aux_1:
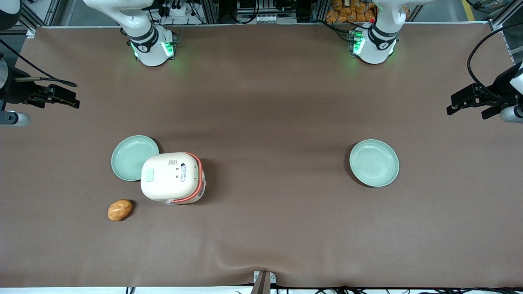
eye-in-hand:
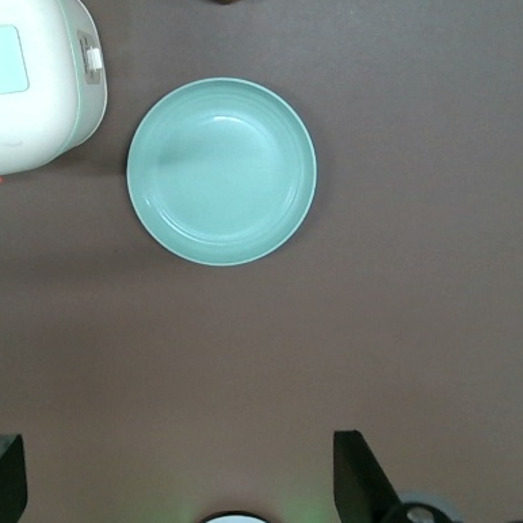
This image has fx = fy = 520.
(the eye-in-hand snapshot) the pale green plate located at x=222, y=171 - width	19.9 cm
